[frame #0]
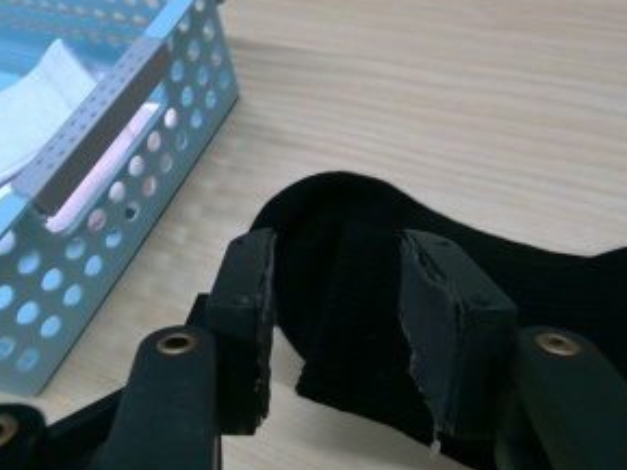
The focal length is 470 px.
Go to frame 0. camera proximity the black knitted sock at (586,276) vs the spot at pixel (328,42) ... The black knitted sock at (586,276)
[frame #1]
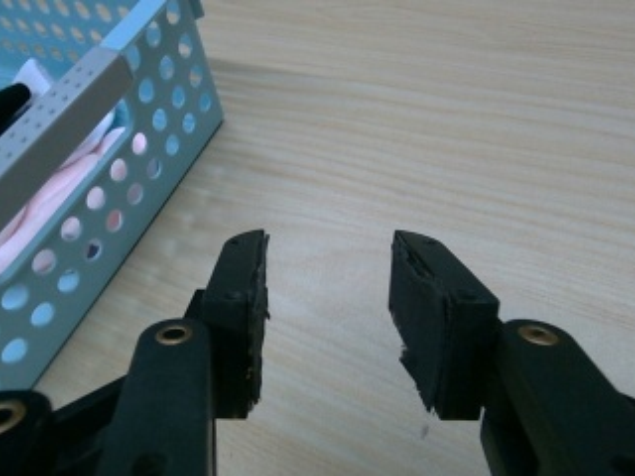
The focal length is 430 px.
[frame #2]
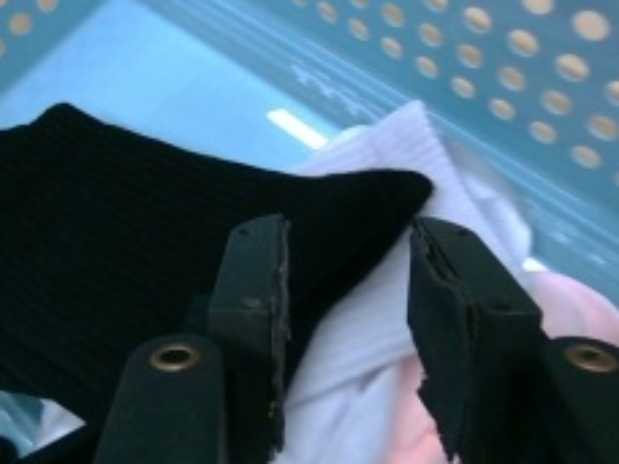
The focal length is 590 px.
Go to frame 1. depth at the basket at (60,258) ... 0.15 m
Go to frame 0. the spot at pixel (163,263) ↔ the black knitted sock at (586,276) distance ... 0.18 m
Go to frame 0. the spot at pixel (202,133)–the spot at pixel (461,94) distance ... 0.14 m
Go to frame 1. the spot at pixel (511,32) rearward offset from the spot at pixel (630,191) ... 0.06 m
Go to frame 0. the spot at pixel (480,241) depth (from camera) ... 0.20 m
